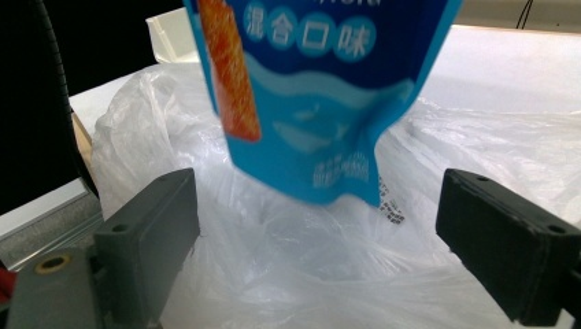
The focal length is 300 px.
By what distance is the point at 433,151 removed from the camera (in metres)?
0.243

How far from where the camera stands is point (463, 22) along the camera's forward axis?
1.362m

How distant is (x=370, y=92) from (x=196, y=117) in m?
0.268

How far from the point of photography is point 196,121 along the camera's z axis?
1.153 ft

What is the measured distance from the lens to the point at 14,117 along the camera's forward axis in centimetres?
108.1

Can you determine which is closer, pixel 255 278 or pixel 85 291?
pixel 85 291

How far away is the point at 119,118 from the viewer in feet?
1.273

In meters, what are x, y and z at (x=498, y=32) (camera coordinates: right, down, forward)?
(0.290, -0.185, 0.410)

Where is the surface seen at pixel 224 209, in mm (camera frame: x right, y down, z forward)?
(-50, 34, 229)

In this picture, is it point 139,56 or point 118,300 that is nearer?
point 118,300

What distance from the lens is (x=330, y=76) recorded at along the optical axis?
0.137 metres

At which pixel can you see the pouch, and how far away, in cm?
(315,88), 14.3 cm

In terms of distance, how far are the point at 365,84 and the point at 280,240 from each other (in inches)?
4.56

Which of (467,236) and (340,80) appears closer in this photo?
(467,236)

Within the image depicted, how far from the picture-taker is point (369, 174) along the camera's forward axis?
0.571 feet

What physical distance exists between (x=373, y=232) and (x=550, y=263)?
0.131 meters

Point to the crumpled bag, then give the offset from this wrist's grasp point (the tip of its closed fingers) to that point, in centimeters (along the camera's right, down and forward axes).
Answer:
(295, 252), offset (-0.5, 4.8, 7.9)

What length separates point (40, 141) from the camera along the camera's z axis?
117.6 centimetres

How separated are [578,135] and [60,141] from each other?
1540 millimetres
